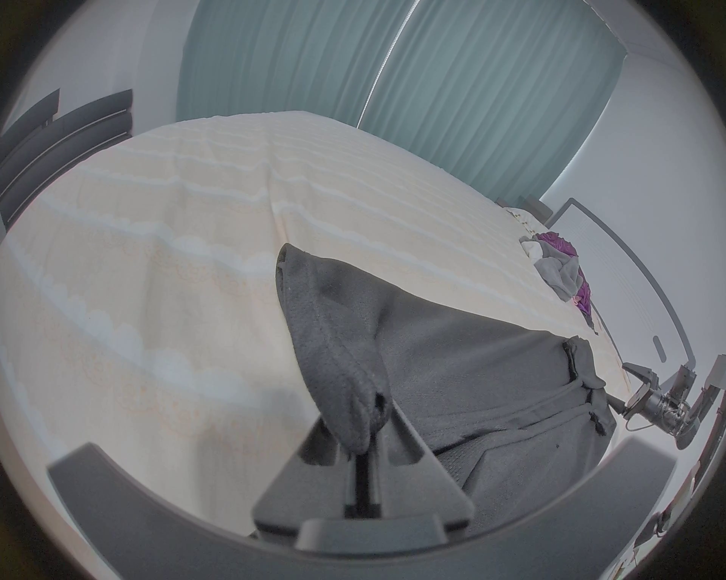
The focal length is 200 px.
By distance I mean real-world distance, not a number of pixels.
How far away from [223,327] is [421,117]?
5.298ft

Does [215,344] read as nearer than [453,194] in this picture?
Yes

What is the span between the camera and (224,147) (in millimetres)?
216

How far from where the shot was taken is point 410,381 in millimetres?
108

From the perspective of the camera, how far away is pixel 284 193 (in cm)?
18.3

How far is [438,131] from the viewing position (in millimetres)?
1097

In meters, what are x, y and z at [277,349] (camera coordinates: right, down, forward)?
(-0.045, 0.031, 0.096)

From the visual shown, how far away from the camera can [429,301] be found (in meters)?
0.167

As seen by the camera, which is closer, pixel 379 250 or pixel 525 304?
pixel 379 250

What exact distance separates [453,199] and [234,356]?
0.614 metres

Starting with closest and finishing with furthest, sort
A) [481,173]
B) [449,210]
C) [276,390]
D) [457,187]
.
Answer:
1. [276,390]
2. [449,210]
3. [457,187]
4. [481,173]

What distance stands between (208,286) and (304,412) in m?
0.088

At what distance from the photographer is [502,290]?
0.250 metres

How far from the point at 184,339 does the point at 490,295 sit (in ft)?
0.968

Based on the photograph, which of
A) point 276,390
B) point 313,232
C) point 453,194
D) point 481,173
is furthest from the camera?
point 481,173

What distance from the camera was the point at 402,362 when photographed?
11.4 centimetres

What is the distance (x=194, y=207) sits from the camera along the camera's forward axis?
0.406 ft

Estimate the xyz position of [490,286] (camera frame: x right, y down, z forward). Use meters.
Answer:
(0.174, -0.006, 0.240)

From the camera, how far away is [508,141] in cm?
104.0

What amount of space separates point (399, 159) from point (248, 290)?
0.696 meters

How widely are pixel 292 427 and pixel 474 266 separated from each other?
11.09 inches

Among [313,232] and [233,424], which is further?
[313,232]

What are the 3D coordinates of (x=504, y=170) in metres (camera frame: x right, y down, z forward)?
(1.164, -0.985, 1.231)
